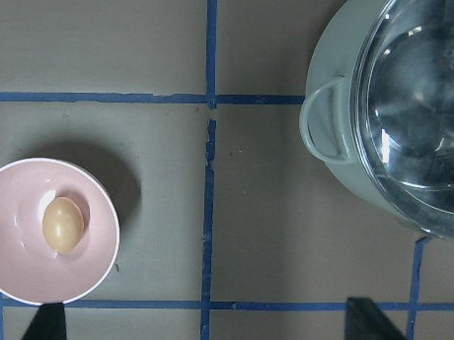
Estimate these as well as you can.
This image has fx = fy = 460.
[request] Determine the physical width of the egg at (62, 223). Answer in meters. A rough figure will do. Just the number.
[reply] 0.04
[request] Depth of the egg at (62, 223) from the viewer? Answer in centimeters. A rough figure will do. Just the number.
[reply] 47
